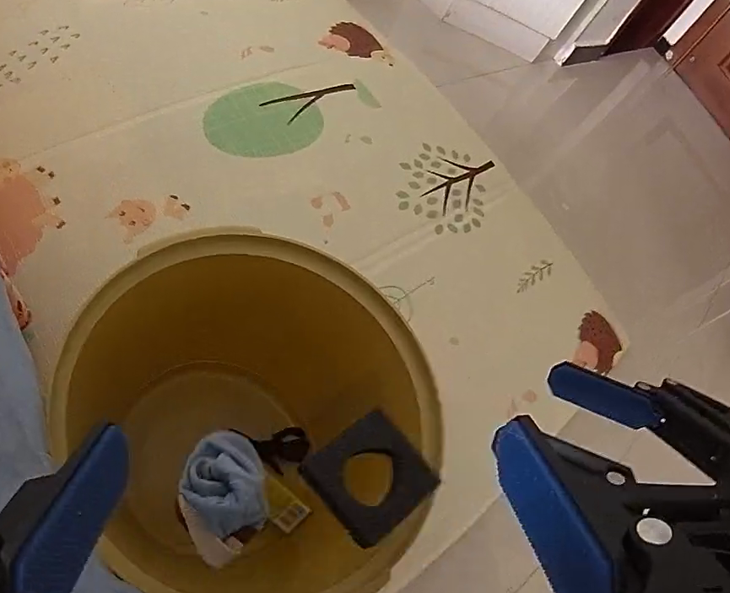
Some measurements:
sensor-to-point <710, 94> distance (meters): 1.74
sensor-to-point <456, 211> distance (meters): 0.86
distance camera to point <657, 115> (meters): 1.51
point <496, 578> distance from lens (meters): 0.64
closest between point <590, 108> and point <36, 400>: point <36, 400>
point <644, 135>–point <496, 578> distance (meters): 1.33
